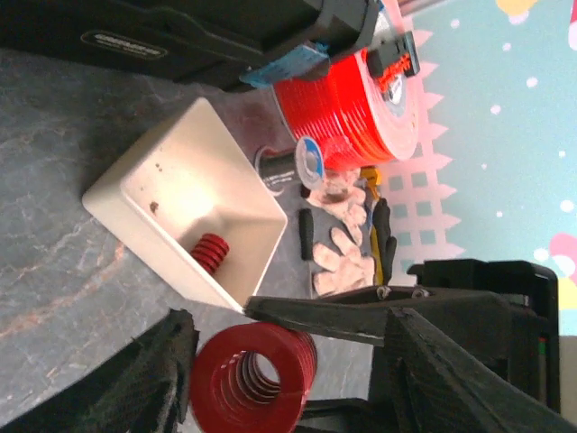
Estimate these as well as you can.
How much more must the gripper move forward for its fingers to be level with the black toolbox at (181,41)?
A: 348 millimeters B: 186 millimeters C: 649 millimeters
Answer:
B
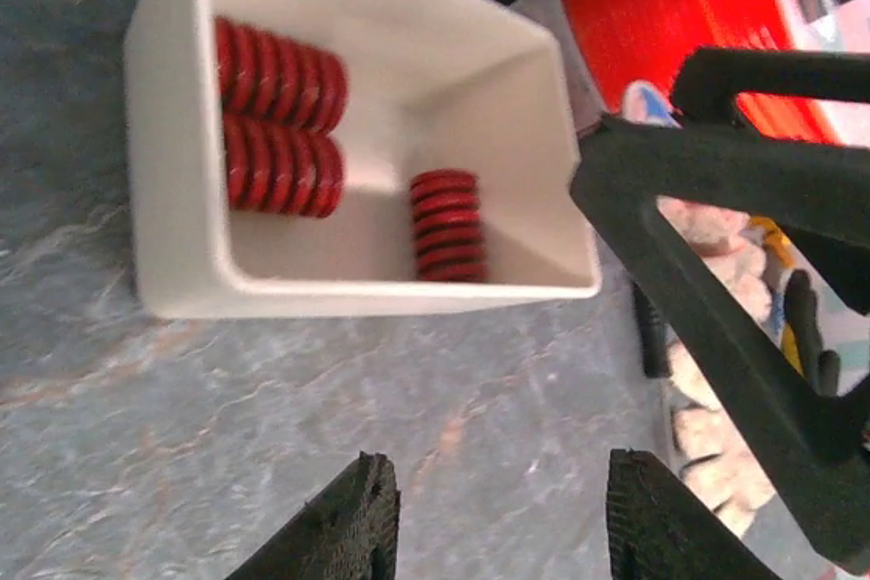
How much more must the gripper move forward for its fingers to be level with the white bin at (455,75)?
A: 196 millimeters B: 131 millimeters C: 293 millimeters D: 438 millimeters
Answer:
A
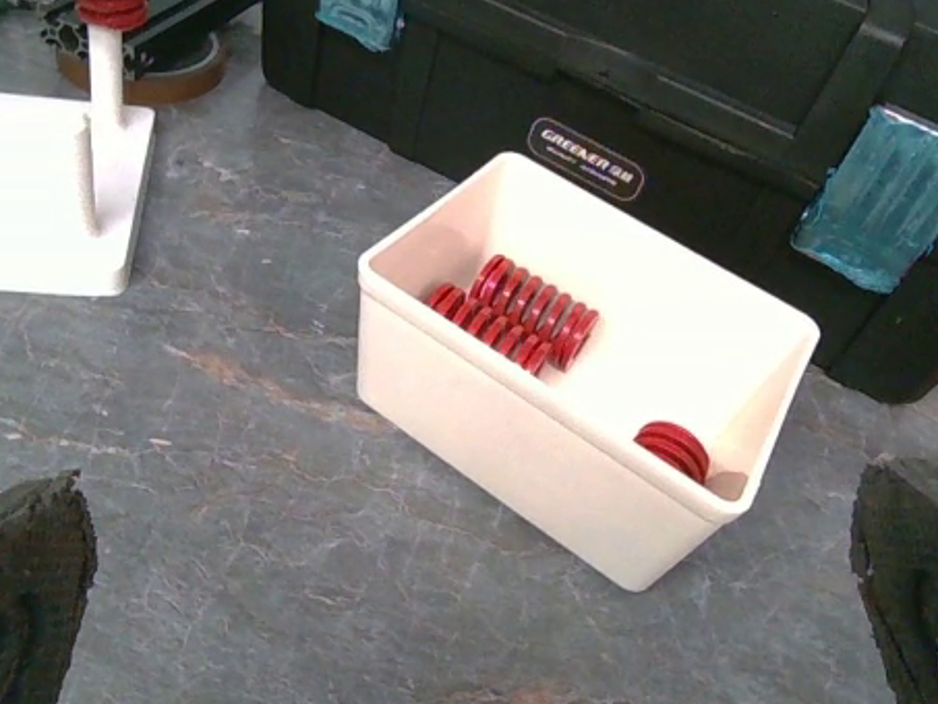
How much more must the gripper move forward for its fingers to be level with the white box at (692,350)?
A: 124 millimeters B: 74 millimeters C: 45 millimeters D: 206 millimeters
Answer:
D
